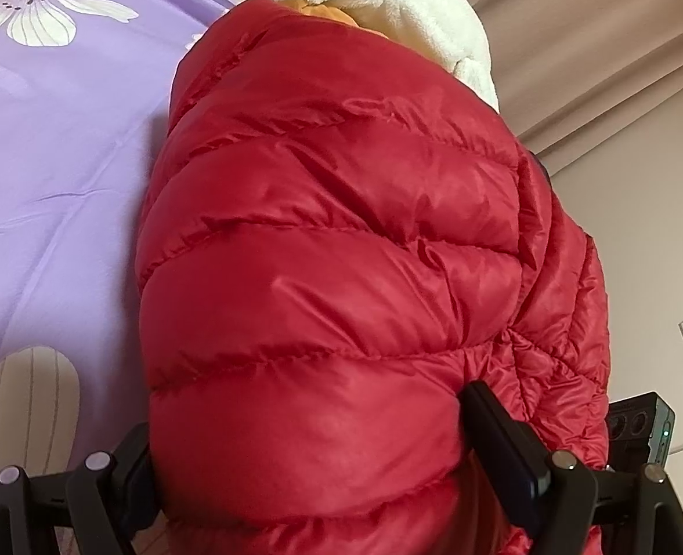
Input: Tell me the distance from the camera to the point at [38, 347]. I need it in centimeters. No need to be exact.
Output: 11cm
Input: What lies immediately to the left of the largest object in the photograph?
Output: A purple sheet with pale flowers lies to the left of the red puffer jacket.
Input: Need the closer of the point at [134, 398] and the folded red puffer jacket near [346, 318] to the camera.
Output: the folded red puffer jacket near [346, 318]
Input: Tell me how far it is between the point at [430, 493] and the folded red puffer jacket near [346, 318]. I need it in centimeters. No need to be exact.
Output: 5cm
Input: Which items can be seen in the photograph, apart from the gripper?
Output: Red puffer jacket, purple flowered sheet, white plush item, beige curtain, black device
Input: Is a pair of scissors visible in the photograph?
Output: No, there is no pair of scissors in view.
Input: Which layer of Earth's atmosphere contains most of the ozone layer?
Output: The stratosphere
